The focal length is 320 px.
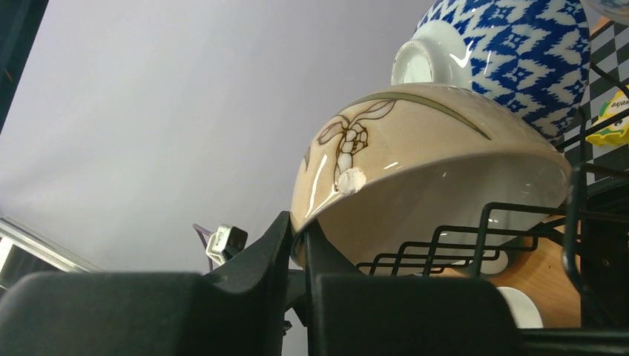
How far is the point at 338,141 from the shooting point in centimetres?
11.9

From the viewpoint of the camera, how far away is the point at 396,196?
0.180m

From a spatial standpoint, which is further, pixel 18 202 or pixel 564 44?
pixel 18 202

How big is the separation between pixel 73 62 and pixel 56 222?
36.4 cm

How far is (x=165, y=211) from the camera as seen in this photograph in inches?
27.85

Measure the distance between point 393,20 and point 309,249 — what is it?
0.633 metres

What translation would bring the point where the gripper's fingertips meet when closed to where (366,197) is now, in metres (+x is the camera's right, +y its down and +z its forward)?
(0.036, -0.008, 0.026)

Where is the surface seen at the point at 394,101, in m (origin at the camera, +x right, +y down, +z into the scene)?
(0.031, -0.028, 0.119)

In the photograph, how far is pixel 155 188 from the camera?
69.9 centimetres

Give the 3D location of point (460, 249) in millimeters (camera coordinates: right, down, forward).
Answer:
(82, 41, 176)

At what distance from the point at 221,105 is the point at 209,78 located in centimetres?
5.8

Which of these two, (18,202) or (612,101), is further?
(18,202)

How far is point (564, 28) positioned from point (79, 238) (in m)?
0.904

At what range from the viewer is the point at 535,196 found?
0.488ft

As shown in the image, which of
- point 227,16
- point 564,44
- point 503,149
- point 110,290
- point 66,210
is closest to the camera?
point 110,290

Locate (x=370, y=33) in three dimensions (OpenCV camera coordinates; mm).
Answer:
(116, -279, 623)

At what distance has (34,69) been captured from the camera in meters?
0.672

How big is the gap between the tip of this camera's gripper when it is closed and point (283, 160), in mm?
530

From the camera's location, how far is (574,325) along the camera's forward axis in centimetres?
30.9

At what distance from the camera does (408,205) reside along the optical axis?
0.598ft

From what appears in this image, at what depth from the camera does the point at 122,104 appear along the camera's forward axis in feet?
2.203

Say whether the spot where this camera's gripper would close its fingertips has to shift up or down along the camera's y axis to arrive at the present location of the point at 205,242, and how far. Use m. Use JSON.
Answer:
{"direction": "down", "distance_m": 0.128}

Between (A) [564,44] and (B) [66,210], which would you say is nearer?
(A) [564,44]

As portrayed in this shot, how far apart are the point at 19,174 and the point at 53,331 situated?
0.936 metres

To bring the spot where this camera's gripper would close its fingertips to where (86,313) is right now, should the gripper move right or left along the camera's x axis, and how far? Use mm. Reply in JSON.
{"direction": "left", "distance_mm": 16}

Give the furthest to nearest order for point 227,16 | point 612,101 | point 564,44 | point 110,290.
point 227,16, point 612,101, point 564,44, point 110,290

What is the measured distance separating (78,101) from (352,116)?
0.769m
